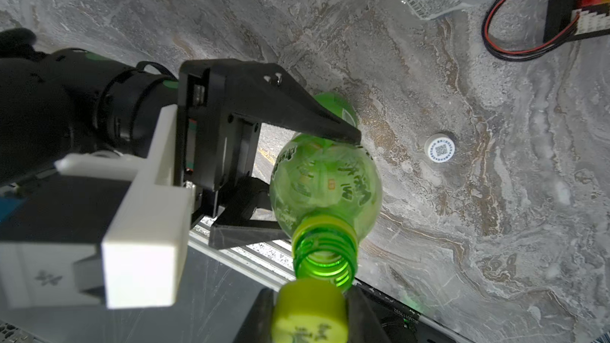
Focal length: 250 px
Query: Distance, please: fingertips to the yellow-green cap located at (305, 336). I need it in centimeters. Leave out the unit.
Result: 1.4
